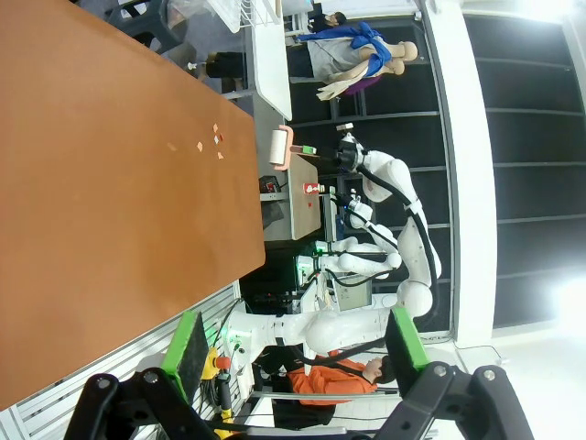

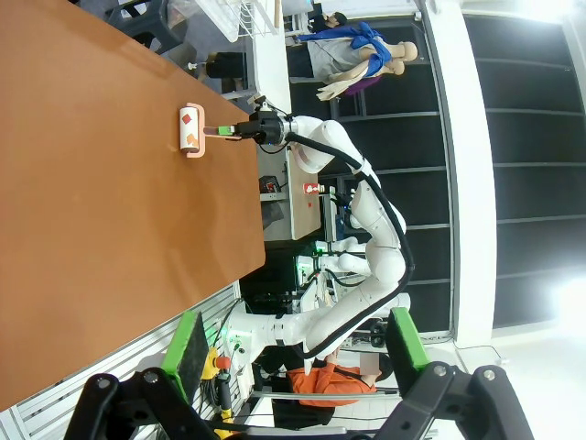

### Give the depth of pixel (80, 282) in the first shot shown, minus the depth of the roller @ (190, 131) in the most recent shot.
-1.0 feet

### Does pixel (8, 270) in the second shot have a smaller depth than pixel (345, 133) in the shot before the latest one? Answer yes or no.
yes

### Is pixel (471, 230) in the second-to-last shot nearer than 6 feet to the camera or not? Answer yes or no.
no

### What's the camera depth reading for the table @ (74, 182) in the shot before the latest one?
1.4 feet

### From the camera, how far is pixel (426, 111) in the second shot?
13.0 feet

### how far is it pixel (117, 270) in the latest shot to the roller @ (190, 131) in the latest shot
1.2 feet

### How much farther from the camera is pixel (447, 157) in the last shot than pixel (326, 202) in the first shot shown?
3.4 feet

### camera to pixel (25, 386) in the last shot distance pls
0.9 feet

